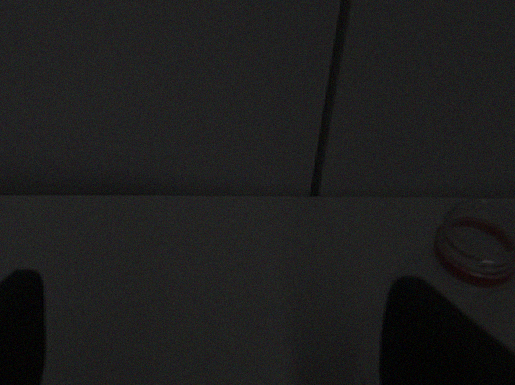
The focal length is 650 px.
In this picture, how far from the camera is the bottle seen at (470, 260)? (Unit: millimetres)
Around 245 millimeters
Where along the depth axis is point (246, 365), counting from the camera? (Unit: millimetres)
Around 453 millimeters
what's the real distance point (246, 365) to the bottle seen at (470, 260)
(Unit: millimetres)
Around 242 millimeters
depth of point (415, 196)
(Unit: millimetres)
Around 608 millimeters
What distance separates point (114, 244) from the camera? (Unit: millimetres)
Around 529 millimeters
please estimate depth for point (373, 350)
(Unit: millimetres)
Around 304 millimeters
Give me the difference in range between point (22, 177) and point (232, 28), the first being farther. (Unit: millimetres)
Around 104 millimeters
